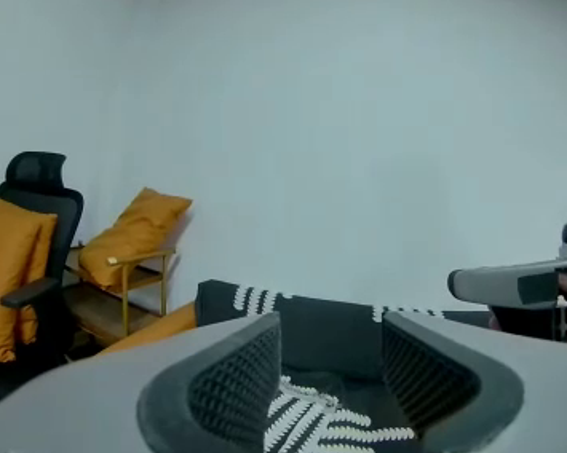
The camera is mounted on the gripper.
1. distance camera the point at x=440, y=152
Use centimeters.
81.6cm
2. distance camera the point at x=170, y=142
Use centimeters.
113.9cm
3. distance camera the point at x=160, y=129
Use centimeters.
115.2cm
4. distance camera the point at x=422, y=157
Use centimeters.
83.8cm
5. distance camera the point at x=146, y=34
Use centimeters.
116.9cm
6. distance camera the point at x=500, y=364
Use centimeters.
4.8cm
